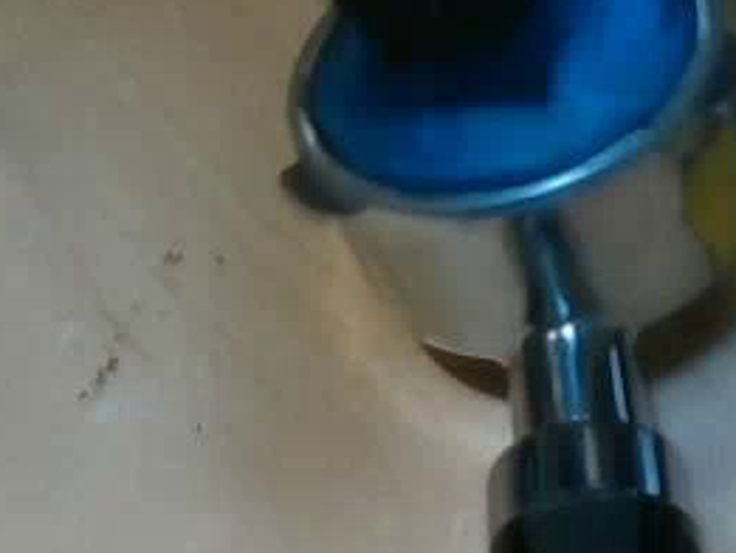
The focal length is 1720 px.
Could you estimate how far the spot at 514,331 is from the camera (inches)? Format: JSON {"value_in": 8.8}
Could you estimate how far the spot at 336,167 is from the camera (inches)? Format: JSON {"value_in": 8.6}
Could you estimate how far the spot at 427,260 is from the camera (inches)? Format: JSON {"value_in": 8.7}
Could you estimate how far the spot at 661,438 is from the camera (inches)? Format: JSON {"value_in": 8.5}
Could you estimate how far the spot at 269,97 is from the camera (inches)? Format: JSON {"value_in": 11.3}
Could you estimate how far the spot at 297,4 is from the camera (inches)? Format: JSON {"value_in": 11.8}
